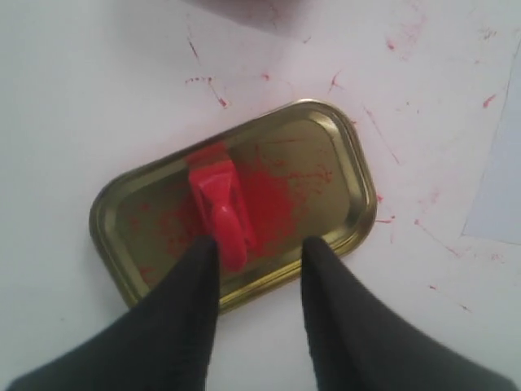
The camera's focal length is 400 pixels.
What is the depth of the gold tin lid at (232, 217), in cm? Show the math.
Physical size ≈ 14.2 cm
Endpoints: (109, 270), (365, 162)
Size in pixels = √((365 - 109)² + (270 - 162)²) = 278 px
Depth = focal length · physical size / size in pixels = 400 · 14.2 / 278 = 20.4 cm
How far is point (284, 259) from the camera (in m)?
0.22
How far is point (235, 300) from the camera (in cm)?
21.4
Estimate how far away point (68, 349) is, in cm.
20.7
